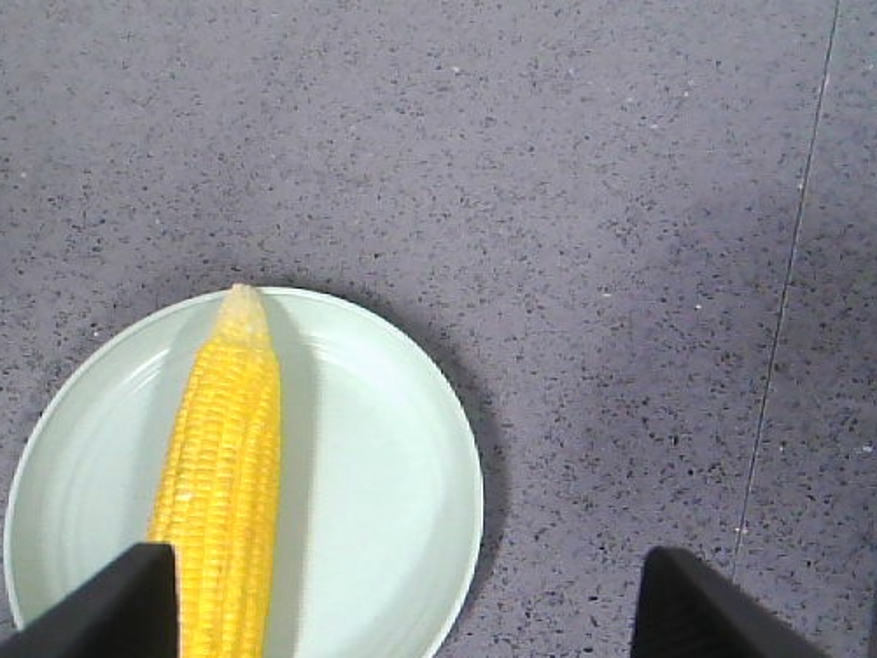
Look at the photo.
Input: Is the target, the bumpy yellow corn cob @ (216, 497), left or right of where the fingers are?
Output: left
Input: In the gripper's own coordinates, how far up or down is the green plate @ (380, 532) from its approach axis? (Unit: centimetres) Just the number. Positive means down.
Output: 11.4
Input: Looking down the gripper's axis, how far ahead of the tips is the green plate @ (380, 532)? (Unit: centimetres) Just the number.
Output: 21.3
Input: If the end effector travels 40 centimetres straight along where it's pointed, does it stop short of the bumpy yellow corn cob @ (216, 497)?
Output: no
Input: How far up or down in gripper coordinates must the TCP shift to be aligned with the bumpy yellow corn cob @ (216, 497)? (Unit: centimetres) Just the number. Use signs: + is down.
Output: 8.5
